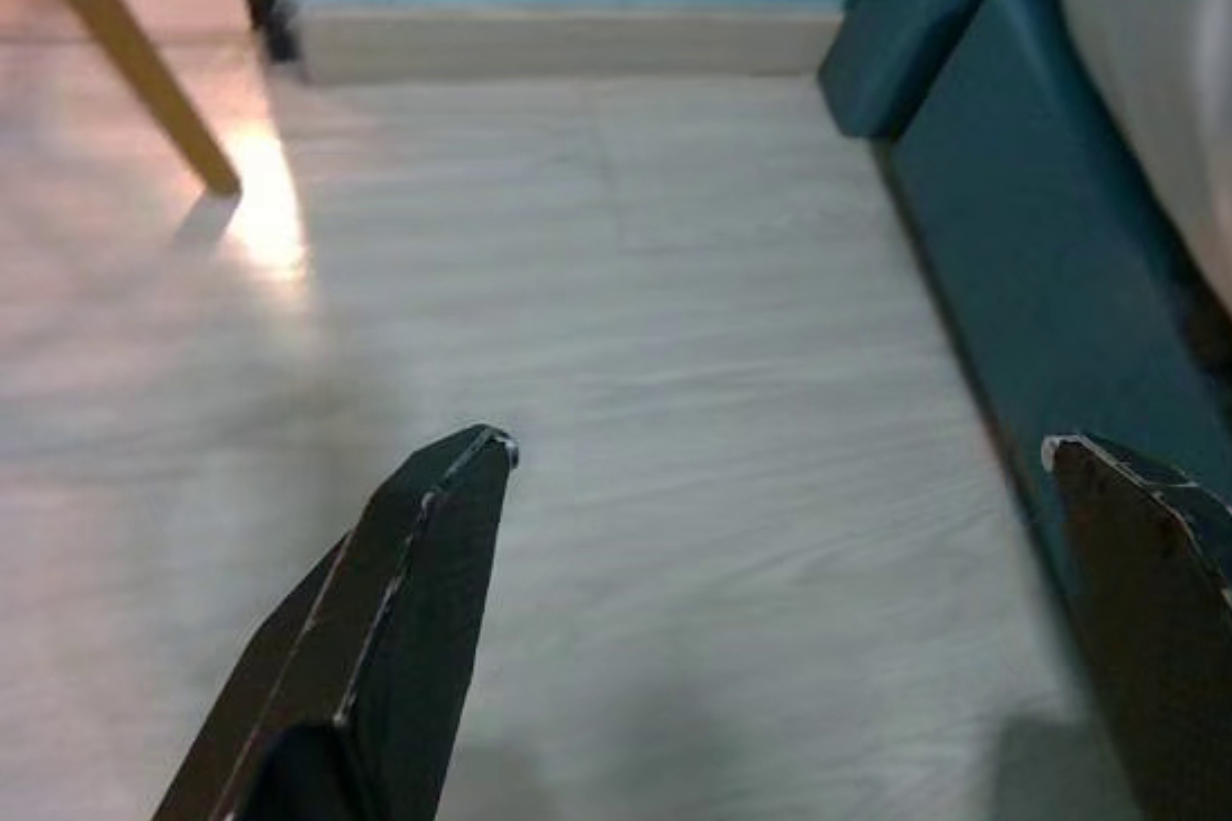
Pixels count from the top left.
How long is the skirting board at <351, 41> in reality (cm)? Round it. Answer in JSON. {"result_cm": 47}
